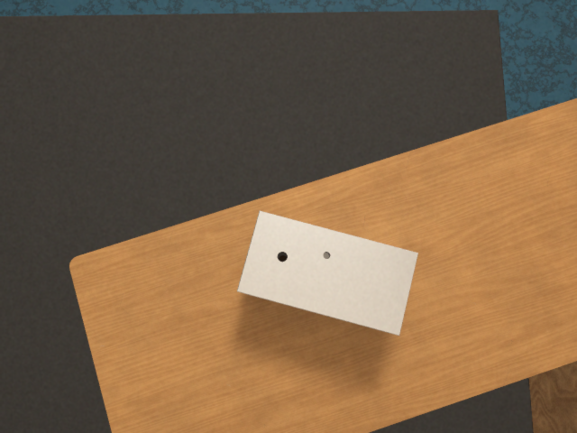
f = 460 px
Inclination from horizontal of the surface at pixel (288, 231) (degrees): 0°
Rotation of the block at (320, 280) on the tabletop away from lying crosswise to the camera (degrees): 15°
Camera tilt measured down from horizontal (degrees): 82°
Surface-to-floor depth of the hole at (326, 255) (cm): 1 cm
